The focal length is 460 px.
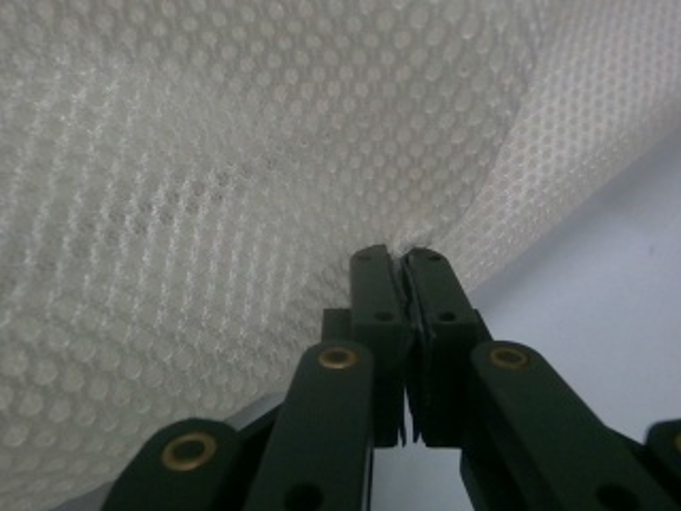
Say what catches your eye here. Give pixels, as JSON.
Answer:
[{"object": "mesh", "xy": [220, 213]}]

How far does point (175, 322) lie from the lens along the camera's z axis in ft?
0.326

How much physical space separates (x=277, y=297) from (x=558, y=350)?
107mm

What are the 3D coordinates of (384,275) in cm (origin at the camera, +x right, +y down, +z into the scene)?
(0.9, 0.4, 9.7)

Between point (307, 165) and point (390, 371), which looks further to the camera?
point (307, 165)

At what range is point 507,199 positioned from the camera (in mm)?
144

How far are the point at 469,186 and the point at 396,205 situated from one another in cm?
2.6

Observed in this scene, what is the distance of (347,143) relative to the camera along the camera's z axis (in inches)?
4.92

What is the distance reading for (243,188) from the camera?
0.366 feet

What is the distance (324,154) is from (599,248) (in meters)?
0.134

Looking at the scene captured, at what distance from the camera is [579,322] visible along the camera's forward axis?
0.557 ft

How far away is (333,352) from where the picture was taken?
0.073 m

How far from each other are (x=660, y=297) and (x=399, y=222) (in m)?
0.126

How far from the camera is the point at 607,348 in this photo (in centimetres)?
16.7

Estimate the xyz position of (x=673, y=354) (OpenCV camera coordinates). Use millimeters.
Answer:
(127, 38, 172)

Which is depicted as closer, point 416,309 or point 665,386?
point 416,309

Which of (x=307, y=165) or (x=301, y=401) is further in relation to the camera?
(x=307, y=165)

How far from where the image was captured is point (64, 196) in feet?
0.296
